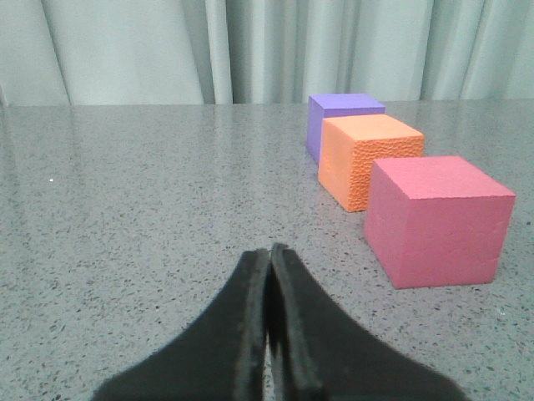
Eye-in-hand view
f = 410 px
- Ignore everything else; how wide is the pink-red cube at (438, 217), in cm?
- 8.7 cm
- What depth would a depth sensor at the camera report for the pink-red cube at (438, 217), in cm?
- 22.2 cm
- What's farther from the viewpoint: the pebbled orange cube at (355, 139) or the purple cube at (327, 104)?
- the purple cube
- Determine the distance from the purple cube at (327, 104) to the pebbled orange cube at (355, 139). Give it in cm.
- 10.8 cm
